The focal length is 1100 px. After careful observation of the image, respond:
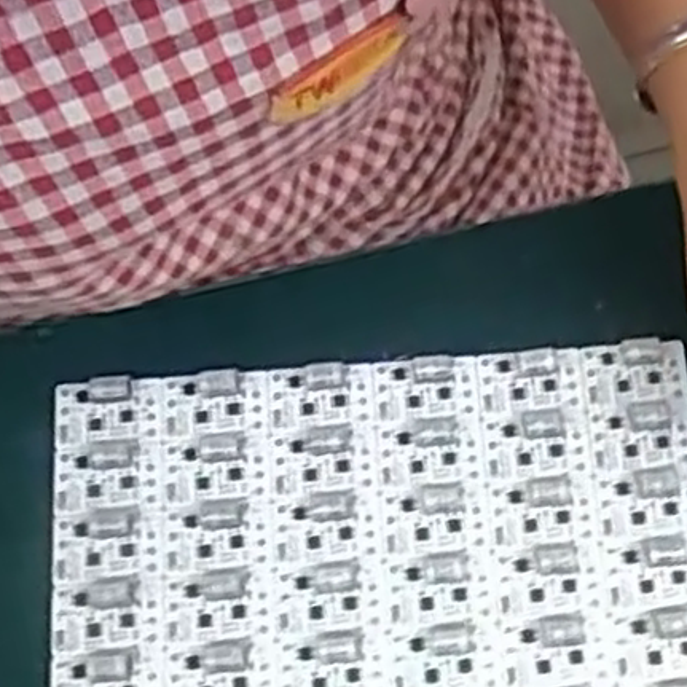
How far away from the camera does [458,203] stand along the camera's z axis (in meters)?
0.502

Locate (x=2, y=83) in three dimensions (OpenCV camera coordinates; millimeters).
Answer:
(-72, -55, 251)

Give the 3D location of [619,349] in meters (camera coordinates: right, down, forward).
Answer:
(0.105, 0.002, 0.413)

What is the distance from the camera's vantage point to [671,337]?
412mm

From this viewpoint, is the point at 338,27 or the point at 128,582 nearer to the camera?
the point at 338,27

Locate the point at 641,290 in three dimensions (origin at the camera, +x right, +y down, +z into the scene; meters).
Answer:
(0.117, -0.021, 0.423)

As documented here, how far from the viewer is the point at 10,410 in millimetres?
436

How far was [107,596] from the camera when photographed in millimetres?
404

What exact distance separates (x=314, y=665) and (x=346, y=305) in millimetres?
139

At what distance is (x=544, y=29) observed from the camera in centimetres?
59.9

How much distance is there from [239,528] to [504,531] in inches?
3.85

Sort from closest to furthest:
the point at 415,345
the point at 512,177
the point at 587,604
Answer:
the point at 587,604, the point at 415,345, the point at 512,177

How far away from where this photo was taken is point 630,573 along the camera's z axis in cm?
38.7

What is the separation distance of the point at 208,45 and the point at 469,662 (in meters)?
0.229

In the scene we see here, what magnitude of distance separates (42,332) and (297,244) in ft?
0.342

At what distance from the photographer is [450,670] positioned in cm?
38.3

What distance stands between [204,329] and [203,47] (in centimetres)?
17.9

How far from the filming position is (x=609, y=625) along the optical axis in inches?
15.06

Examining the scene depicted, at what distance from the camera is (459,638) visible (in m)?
0.385

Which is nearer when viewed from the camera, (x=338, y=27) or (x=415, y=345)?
(x=338, y=27)

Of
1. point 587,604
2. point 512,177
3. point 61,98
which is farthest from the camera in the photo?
point 512,177

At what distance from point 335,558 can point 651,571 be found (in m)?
0.116

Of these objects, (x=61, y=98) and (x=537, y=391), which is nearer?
(x=61, y=98)
